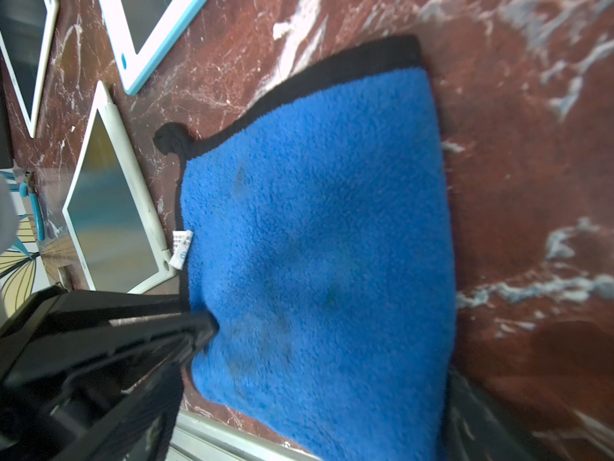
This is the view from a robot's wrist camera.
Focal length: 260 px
The spot at (207, 371) has a depth from the camera of 153 mm.
Of the spot at (113, 237) and the spot at (56, 135), the more remote from the camera is the spot at (56, 135).
The camera is separated from the spot at (4, 391) by 103 mm.
